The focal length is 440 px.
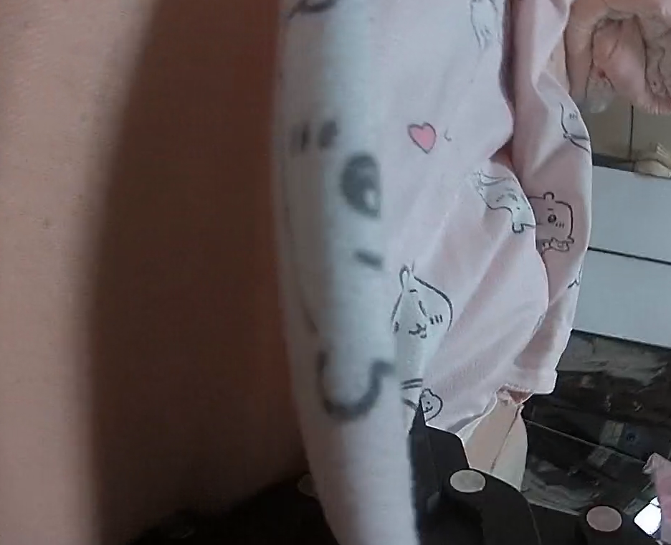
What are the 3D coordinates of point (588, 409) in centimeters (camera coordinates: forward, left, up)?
(178.7, -119.4, -65.8)

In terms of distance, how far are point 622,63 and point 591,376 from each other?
4.863 feet

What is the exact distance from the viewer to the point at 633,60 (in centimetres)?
79.1

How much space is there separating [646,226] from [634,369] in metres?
0.67

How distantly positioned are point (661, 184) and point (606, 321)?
67.1cm

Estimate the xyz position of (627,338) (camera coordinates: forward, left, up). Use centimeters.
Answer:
(165.0, -130.1, -30.0)

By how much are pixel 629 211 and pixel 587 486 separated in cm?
138.5

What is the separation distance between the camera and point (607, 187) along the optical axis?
5.360 feet

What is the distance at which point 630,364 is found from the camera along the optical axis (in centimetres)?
167.8

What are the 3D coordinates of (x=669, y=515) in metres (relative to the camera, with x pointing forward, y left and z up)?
(1.248, -1.387, -1.045)

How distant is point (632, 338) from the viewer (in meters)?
1.64

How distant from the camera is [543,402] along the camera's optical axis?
1894 mm

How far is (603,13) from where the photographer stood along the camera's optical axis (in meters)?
0.67

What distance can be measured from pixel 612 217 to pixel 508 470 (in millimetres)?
1256

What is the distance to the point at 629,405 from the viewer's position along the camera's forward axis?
1.69m

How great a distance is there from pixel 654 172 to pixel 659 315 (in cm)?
64.2

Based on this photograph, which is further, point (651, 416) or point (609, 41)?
point (651, 416)

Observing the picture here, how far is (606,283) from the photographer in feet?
5.51

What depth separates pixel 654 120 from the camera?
1525 mm
